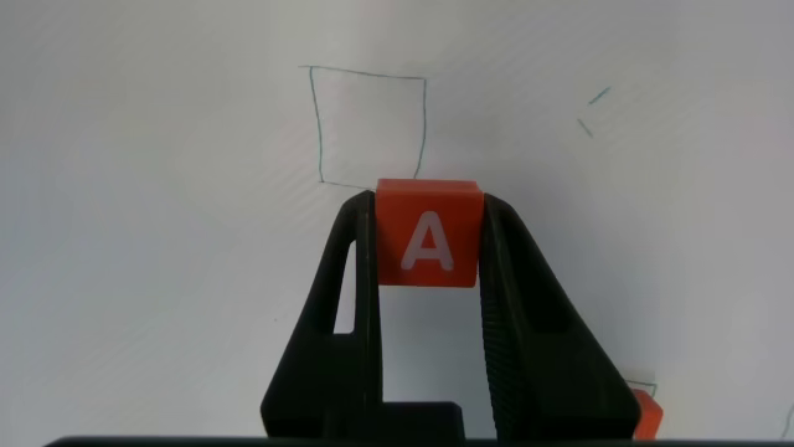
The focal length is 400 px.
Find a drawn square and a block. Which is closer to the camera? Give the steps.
Drawn square: pixel (369, 127), depth ~ 17.3 cm
Block: pixel (428, 232), depth ~ 11.2 cm
Comparison: 11.2 < 17.3
Closer: block
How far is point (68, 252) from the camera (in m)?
0.188
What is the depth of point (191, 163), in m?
0.178
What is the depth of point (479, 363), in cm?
19.6
